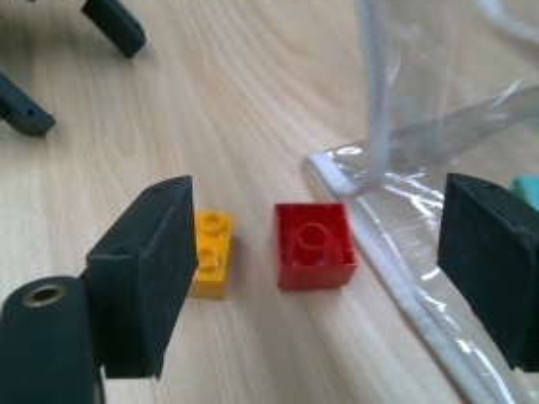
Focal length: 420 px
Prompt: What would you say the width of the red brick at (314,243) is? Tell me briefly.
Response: Best guess: 31 mm.

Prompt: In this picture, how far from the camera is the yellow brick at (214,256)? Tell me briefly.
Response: Roughly 165 mm.

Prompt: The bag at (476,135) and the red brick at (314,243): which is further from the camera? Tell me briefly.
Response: The bag, I'd say.

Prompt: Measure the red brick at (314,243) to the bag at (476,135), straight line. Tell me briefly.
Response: Estimated: 136 mm.

